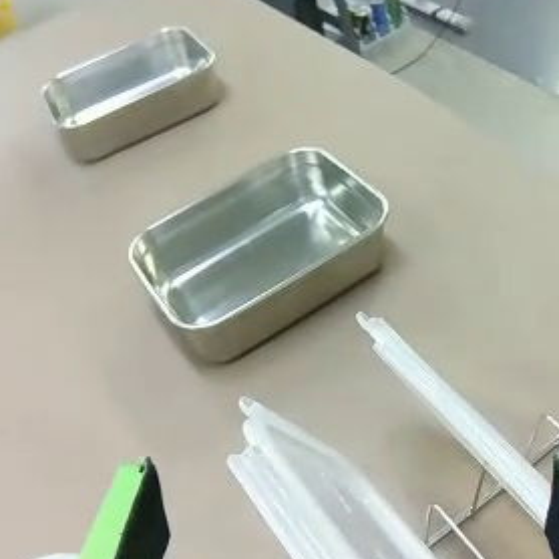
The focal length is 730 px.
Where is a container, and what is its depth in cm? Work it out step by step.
Location: (258, 252)
Edge pixels: (162, 311), (367, 183)
Size in the image = sqrt((367 - 162)^2 + (311 - 183)^2) = 242 px
Real size: about 18.9 cm
Distance from the camera = focal length * real size / size in the image = 730 * 18.9 / 242 = 57.0 cm
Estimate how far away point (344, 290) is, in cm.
55.8
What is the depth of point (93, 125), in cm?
72.6
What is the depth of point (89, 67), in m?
0.803
